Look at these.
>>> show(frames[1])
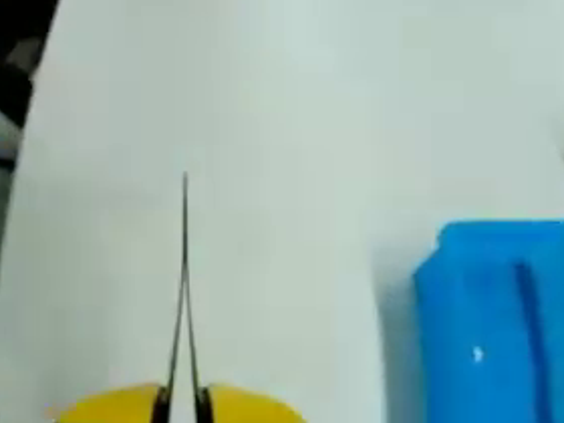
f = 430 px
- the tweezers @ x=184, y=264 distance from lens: 24.7 cm
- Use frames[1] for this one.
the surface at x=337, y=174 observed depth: 30.0 cm
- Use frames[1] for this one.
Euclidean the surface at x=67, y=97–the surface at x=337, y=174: 21.3 cm
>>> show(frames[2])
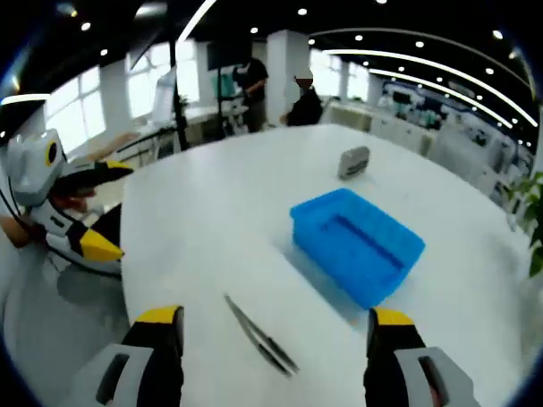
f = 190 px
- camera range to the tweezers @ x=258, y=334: 16.6 cm
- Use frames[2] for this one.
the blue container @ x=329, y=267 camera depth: 22.3 cm
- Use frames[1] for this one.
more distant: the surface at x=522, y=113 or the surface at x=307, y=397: the surface at x=522, y=113
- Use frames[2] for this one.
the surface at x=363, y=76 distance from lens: 398.7 cm
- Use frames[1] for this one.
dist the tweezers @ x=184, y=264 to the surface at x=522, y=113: 35.6 cm
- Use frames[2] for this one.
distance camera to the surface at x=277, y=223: 32.2 cm
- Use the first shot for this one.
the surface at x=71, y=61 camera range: 31.3 cm
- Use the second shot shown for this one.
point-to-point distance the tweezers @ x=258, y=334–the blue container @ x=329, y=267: 12.0 cm
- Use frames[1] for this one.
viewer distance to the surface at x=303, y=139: 30.9 cm
